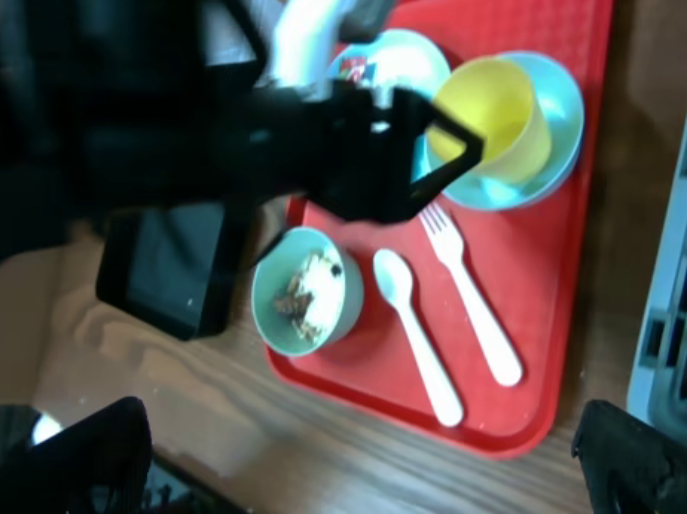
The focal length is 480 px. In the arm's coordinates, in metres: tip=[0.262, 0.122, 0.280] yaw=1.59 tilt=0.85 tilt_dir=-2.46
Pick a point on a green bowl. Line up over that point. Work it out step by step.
Green bowl: pixel (304, 239)
Going straight down, the gripper lands at: (606, 369)
Offset right in the picture: about -0.262 m
Offset up in the picture: about 0.118 m
Picture right, in the arm's axes = (cos(yaw), sin(yaw)) = (cos(1.59), sin(1.59)) = (-0.019, 1.000)
Picture up, in the arm's axes = (-sin(yaw), cos(yaw)) = (-1.000, -0.019)
Move = offset right * picture right + offset up * picture up = -0.262 * (-0.019, 1.000) + 0.118 * (-1.000, -0.019) = (-0.113, -0.264) m
Target = tip + move = (0.262, 0.122) + (-0.113, -0.264) = (0.149, -0.142) m
Length of the move = sqrt((-0.113)^2 + (-0.264)^2) = 0.287 m
Lined up before the move (within 0.02 m)? 0.287 >= 0.02, so no
